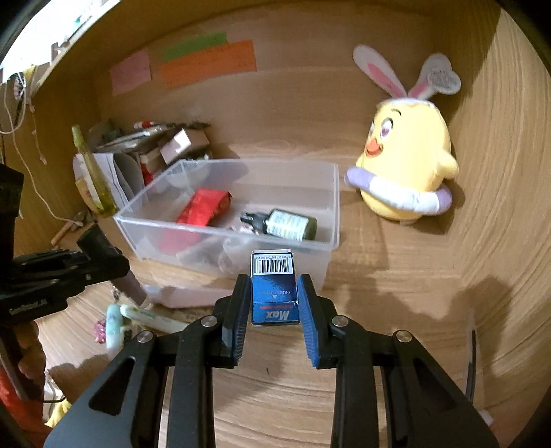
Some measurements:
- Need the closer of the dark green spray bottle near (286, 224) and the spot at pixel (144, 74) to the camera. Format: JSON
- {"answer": "dark green spray bottle near (286, 224)"}
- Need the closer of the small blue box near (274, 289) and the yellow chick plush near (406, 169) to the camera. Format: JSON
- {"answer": "small blue box"}
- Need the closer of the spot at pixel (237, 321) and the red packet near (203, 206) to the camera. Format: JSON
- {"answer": "spot at pixel (237, 321)"}
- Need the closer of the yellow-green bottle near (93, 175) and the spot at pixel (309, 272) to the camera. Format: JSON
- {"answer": "spot at pixel (309, 272)"}
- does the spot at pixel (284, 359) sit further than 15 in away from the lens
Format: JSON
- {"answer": false}
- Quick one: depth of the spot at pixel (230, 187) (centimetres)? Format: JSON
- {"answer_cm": 34.1}
